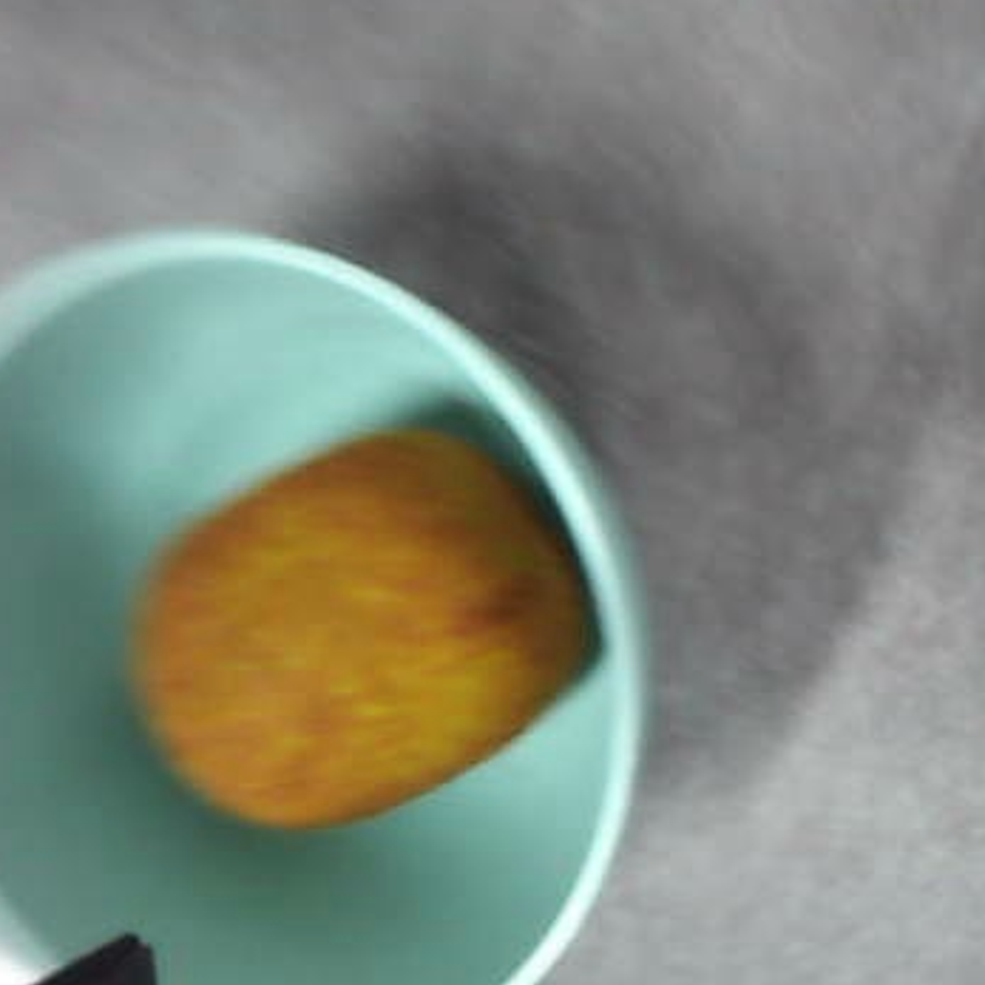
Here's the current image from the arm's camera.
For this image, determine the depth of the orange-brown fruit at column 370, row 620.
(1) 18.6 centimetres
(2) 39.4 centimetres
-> 1
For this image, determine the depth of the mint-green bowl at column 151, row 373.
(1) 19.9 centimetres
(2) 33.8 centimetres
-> 1
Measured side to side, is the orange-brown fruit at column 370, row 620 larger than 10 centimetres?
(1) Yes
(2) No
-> 2
